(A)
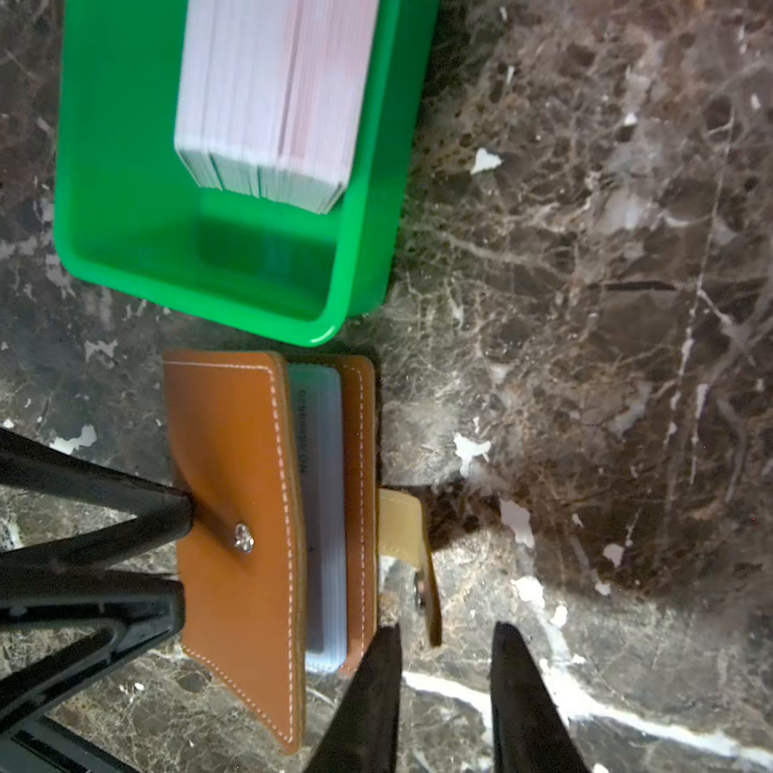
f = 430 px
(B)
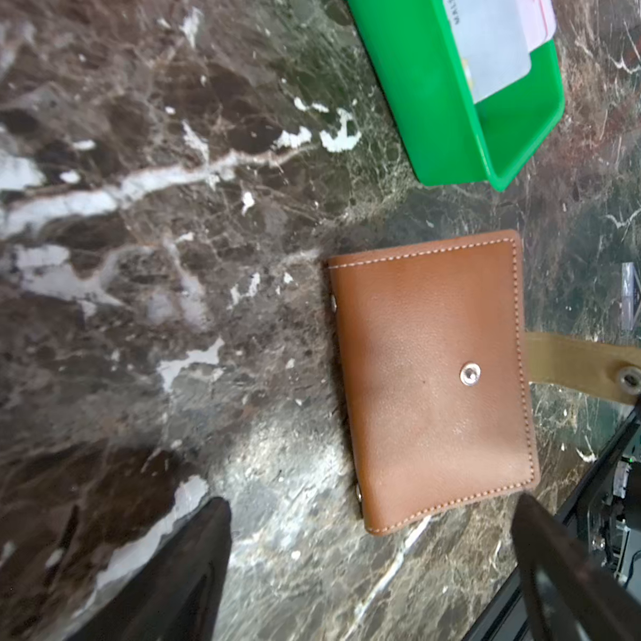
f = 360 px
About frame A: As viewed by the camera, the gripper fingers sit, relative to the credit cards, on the right.
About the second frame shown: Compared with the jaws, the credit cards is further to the right in the image.
